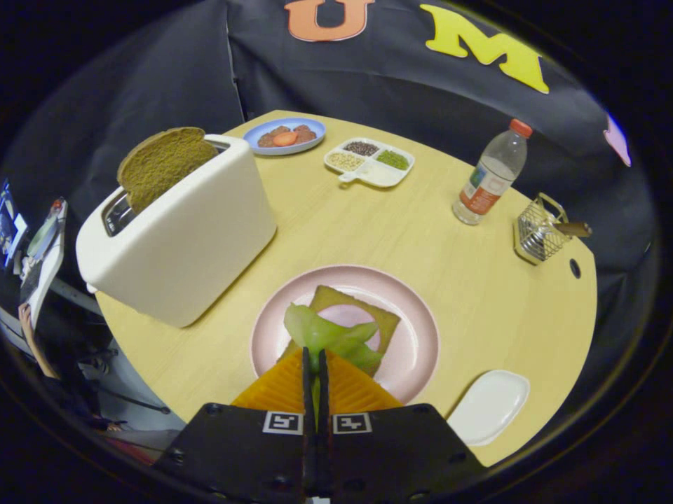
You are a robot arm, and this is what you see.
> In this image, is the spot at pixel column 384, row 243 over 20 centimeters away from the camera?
yes
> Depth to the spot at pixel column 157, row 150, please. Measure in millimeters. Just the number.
135
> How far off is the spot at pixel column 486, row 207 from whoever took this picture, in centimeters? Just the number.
30.3
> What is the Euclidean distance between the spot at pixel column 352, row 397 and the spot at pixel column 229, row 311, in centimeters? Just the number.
21.6
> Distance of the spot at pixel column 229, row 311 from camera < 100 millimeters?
no
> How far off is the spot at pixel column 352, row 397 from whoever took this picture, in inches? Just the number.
3.2
